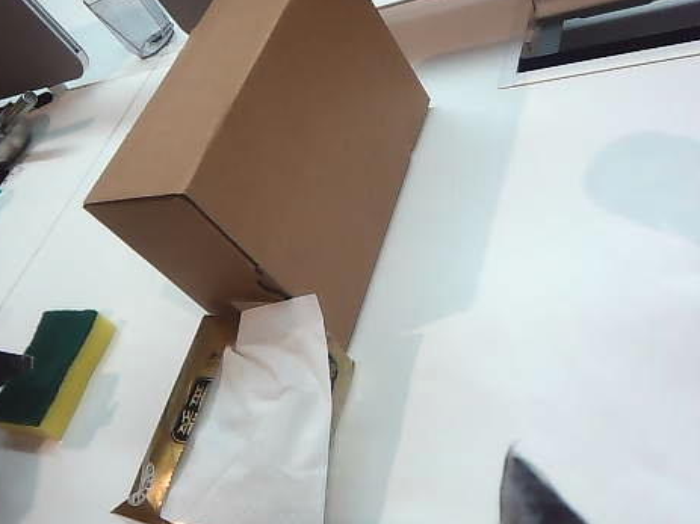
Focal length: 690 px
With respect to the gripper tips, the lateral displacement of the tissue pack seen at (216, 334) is five centimetres to the left.
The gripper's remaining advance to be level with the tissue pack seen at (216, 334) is twenty-seven centimetres.
